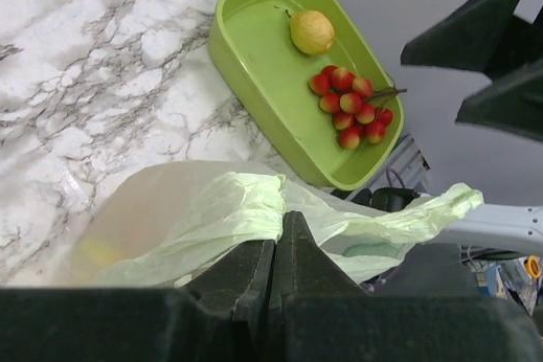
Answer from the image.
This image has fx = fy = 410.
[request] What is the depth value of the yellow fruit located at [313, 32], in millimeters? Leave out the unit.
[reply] 701
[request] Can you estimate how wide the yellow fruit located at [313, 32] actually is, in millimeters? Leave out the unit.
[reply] 75
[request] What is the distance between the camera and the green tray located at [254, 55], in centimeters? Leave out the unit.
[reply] 68.1
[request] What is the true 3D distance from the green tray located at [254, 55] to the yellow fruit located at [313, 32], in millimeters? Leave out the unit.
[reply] 110
